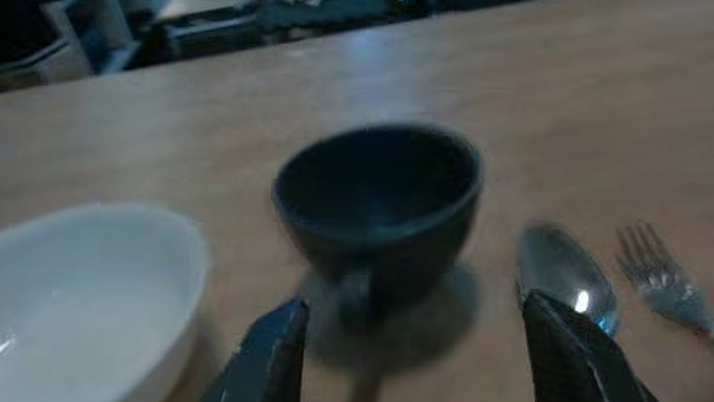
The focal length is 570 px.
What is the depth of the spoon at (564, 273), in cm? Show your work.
True span: about 4.6 cm
Edges: (516, 256), (614, 291)
Span in the image = sqrt((614 - 516)^2 + (291 - 256)^2) = 104 px
Distance from the camera = focal length * true span / span in the image = 570 * 4.6 / 104 = 25.2 cm
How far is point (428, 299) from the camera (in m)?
0.258
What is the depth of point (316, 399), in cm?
22.7
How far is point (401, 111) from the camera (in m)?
0.433
